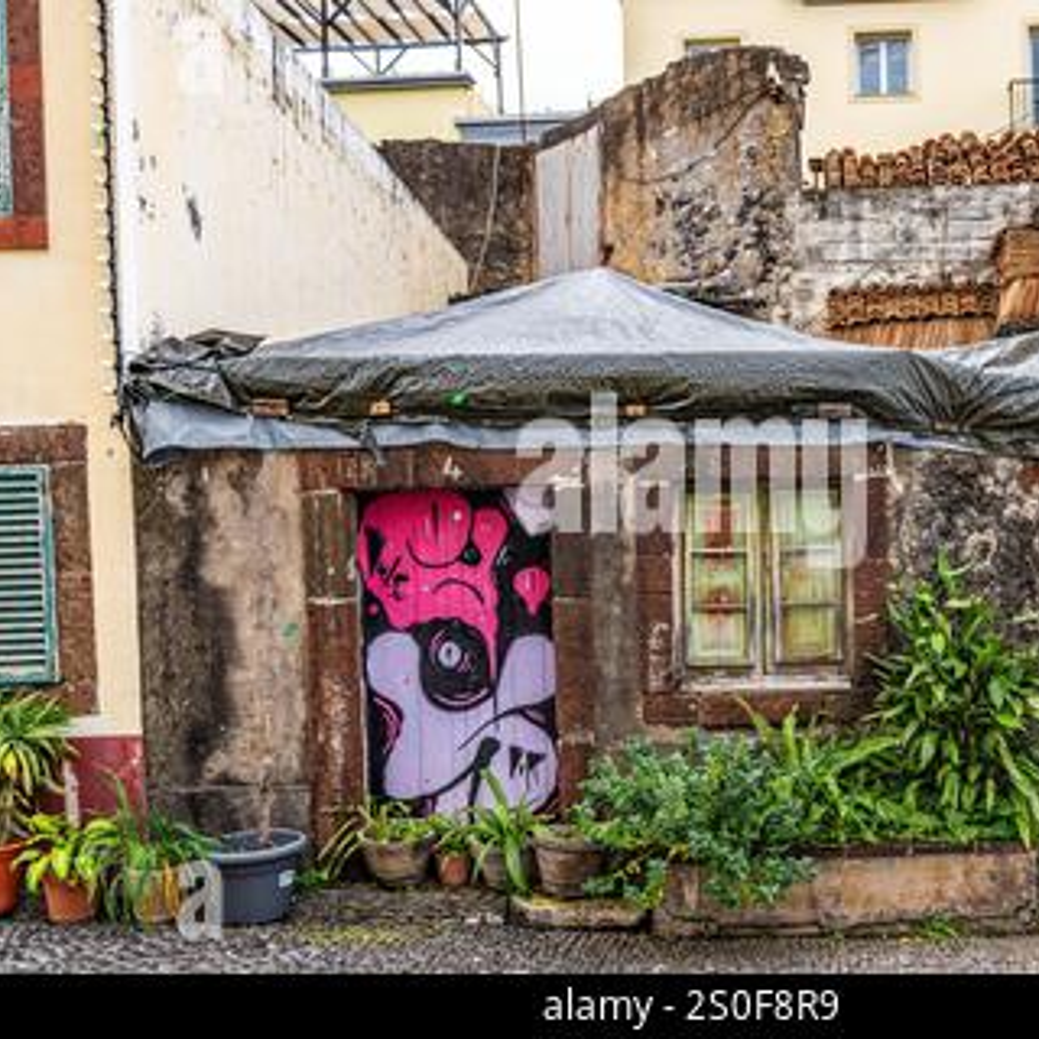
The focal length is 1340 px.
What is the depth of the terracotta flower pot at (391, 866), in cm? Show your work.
Edges: (362, 858), (430, 858)
True size: about 37.6 cm
Apparent size = 430 - 362 = 68 px
Distance from the camera = focal length * true size / apparent size = 1340 * 37.6 / 68 = 740.9 cm
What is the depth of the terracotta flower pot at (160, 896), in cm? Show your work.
Edges: (159, 870), (159, 925)
True size: about 28.5 cm
Apparent size = 925 - 870 = 55 px
Distance from the camera = focal length * true size / apparent size = 1340 * 28.5 / 55 = 694.4 cm
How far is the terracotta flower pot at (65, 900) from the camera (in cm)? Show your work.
Edges: (43, 900), (93, 900)
True size: about 26.3 cm
Apparent size = 93 - 43 = 50 px
Distance from the camera = focal length * true size / apparent size = 1340 * 26.3 / 50 = 704.8 cm
